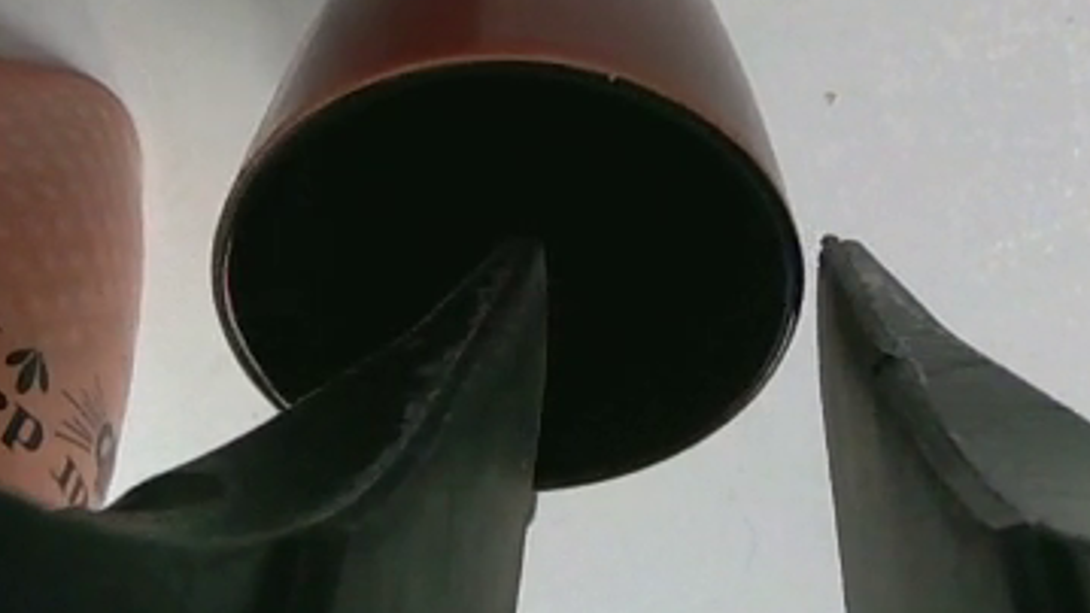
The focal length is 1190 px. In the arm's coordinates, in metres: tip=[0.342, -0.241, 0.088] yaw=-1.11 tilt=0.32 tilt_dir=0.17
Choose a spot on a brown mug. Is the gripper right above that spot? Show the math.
Brown mug: at (405, 174)
Going straight down, the gripper lands at: (672, 199)
Gap right in the picture ≈ -0.038 m
Gap up in the picture ≈ -0.001 m
Picture right, in the arm's axes = (cos(yaw), sin(yaw)) = (cos(-1.11), sin(-1.11)) = (0.445, -0.896)
Picture up, in the arm's axes = (-sin(yaw), cos(yaw)) = (0.896, 0.445)
Move = gap right × picture right + gap up × picture up = -0.038 × (0.445, -0.896) + (-0.001) × (0.896, 0.445) = (-0.018, 0.034) m
Target = tip + move = (0.342, -0.241) + (-0.018, 0.034) = (0.324, -0.207) m
Length of the move = √((-0.018)² + 0.034²) = 0.038 m
Lined up (within 0.02 m)? 0.038 ≥ 0.02, so no
